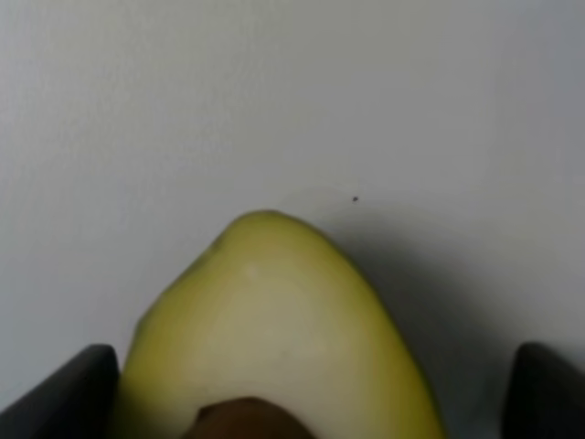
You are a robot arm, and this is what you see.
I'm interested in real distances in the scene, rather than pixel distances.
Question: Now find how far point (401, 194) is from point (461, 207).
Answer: 12 mm

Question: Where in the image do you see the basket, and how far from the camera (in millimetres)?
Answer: This photo doesn't show any basket.

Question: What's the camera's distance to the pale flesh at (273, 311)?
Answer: 86 mm

